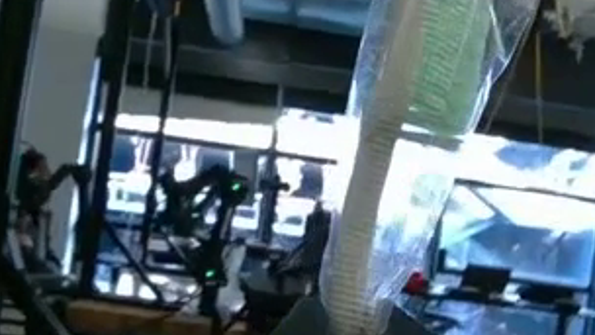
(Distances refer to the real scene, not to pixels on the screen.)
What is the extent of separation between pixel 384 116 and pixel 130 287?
1.911m

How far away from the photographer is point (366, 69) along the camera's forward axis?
0.113 m

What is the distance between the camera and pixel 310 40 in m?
4.427

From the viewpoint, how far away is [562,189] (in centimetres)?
449.5

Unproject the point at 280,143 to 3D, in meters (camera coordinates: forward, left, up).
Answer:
(4.353, 0.113, 0.153)

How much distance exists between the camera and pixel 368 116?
4.35 inches

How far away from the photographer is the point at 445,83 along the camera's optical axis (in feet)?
0.365

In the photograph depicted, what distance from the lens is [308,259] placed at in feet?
1.869

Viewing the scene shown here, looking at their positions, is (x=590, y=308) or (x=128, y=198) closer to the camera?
(x=128, y=198)

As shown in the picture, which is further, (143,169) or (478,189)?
(478,189)

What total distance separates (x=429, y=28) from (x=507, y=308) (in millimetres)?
4100

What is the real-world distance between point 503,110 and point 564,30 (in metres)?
0.687

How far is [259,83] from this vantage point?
4.398 meters

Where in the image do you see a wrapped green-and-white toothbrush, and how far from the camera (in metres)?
(425,14), 0.111 metres

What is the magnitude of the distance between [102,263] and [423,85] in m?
2.137

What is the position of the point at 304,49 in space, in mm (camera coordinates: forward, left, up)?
(4425, -47, 794)

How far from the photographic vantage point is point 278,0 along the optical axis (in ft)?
13.580

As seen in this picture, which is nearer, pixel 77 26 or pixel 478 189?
pixel 77 26
